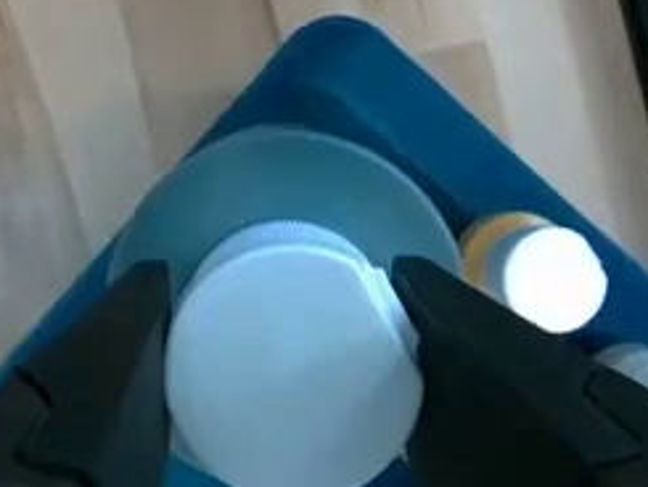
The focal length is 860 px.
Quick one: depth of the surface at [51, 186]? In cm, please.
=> 30.9
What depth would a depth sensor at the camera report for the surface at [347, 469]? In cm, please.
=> 9.2
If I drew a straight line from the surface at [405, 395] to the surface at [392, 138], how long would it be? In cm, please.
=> 23.5
